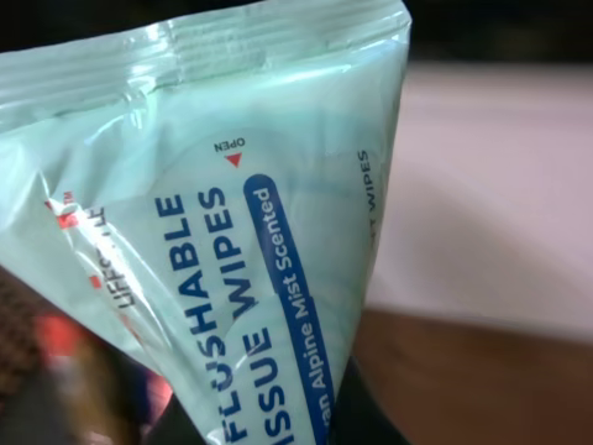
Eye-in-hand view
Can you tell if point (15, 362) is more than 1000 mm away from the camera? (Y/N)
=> N
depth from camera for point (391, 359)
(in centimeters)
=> 60.1 cm
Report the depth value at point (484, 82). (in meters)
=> 0.399 m
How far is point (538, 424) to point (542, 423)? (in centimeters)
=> 0.6 cm
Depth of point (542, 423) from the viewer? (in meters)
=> 0.530 m
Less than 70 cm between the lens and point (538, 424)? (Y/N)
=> Y
